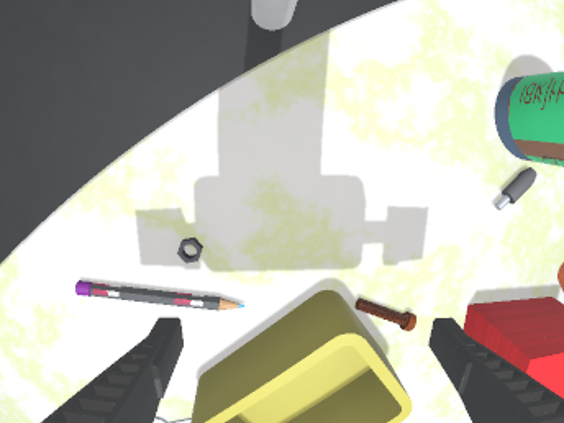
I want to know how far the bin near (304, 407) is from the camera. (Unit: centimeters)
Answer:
23.8 centimeters
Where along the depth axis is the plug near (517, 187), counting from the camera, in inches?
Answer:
8.3 inches
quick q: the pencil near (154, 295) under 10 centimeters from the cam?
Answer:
No
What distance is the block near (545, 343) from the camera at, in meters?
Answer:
0.176 meters
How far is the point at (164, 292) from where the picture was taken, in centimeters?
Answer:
21.1 centimeters
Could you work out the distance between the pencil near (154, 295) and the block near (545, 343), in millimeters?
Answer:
240 millimeters
